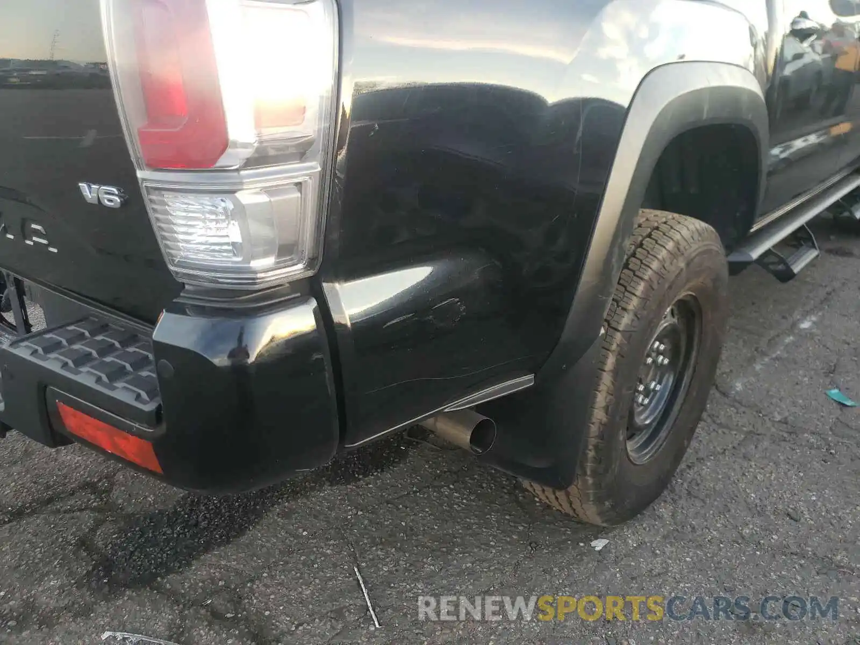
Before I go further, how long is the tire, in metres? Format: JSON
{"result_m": 0.67}

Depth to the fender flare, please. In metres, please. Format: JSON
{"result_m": 1.73}

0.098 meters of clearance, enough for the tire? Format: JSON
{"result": false}

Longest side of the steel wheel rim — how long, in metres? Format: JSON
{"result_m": 0.41}

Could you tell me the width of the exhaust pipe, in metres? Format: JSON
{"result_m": 0.07}

